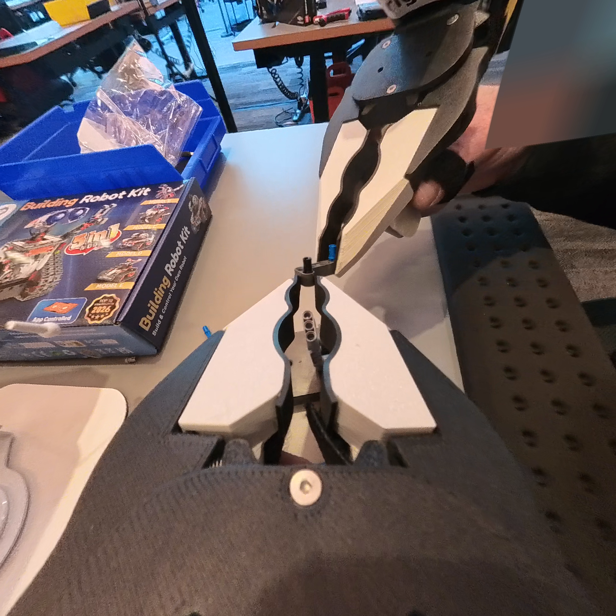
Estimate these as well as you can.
### What's the camera's distance to the printed kit box seen at x=100, y=266?
A) 26.2cm
B) 15.9cm
A)

### The blue bin seen at x=110, y=166 vs the dark dimpled chair seen at x=516, y=316: is the first one nearer the camera?
A) No
B) Yes
A)

### Need to know if pixel x=19, y=347 is further from the camera than the black pin seen at x=306, y=263.
A) No
B) Yes
B)

### How much distance separates the camera from pixel x=433, y=263?
A) 15.0cm
B) 28.1cm
C) 8.0cm
D) 4.3cm
B)

### Let me check the distance from the printed kit box seen at x=100, y=266 to the black pin seen at x=306, y=263.
A) 33.4cm
B) 65.6cm
C) 46.8cm
D) 23.8cm
D)

